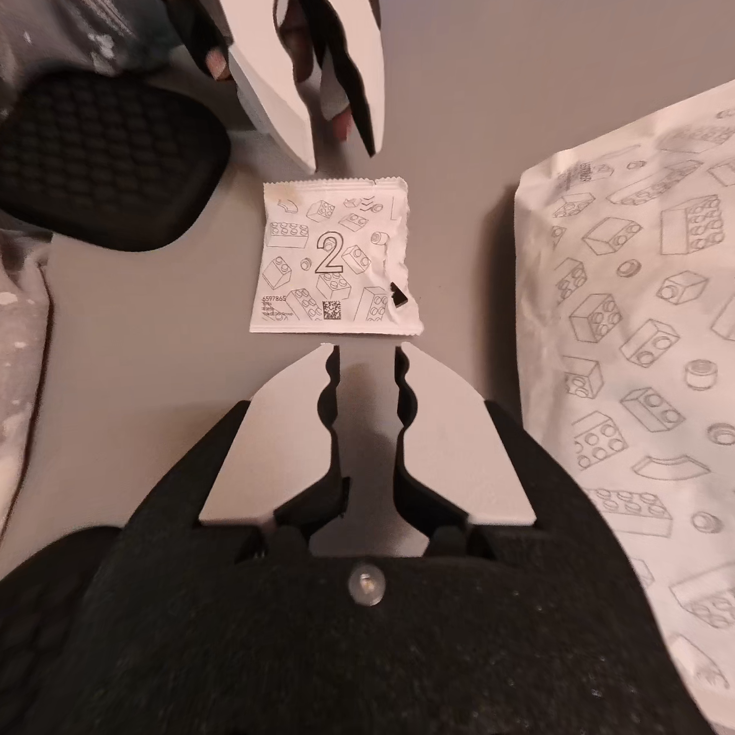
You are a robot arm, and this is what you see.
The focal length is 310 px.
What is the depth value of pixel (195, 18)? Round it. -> 14 centimetres
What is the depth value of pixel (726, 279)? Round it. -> 10 centimetres
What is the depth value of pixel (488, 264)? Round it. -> 19 centimetres
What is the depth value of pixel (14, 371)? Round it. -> 18 centimetres
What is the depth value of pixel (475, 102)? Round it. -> 22 centimetres
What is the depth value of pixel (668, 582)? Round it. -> 11 centimetres
